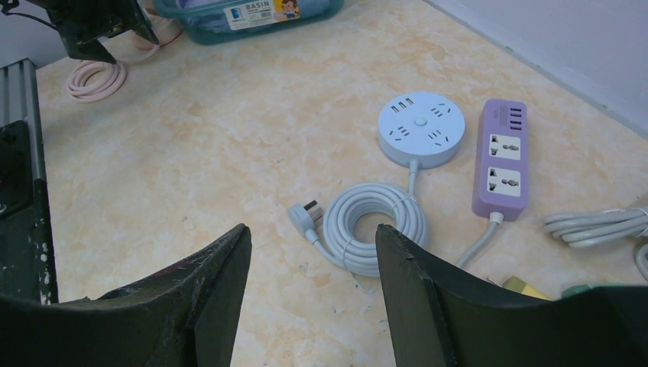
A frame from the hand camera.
Q: Do you need to move left to be aligned with the purple power strip located at x=500, y=190? Answer yes or no.
A: no
Q: What distance separates the purple power strip located at x=500, y=190 from the camera, in metres? Number only.
A: 0.36
